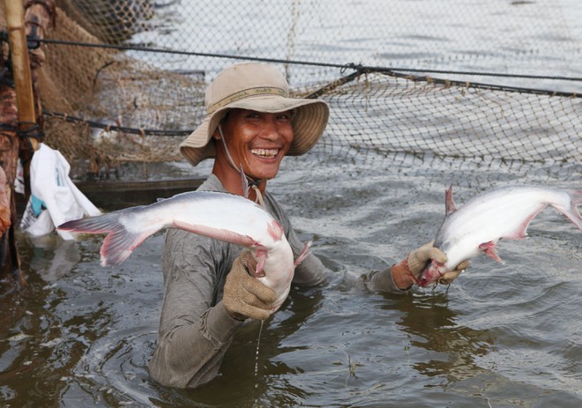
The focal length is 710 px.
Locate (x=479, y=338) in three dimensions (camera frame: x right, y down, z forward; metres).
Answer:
(1.13, 0.81, 4.26)

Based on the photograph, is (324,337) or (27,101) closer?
(324,337)

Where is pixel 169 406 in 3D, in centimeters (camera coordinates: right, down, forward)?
(-60, 100, 349)

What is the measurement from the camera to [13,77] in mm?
5738

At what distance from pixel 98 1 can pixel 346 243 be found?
32.1 feet

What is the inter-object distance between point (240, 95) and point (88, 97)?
522cm

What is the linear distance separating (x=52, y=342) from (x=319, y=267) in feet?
5.83

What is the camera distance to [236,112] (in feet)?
12.4

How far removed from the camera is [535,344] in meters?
4.15

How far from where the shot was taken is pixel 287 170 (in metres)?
8.20

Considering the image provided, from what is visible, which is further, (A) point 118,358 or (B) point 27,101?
(B) point 27,101

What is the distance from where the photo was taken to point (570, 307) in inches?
181

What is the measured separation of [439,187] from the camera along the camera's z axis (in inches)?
289

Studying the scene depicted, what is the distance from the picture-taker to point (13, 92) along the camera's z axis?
5.85 meters

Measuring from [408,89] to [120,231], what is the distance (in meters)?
5.61

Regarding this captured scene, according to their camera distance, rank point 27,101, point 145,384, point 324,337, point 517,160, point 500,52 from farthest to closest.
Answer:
point 500,52
point 517,160
point 27,101
point 324,337
point 145,384

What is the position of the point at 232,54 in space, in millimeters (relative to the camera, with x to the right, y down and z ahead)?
(-1083, -2770, 13141)

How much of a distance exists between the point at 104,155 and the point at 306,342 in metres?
3.71

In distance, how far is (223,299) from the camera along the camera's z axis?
2965mm

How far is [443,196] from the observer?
707 cm

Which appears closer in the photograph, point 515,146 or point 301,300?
point 301,300

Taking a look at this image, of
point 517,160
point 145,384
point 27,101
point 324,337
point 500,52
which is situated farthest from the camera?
point 500,52

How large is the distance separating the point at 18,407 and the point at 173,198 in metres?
1.70
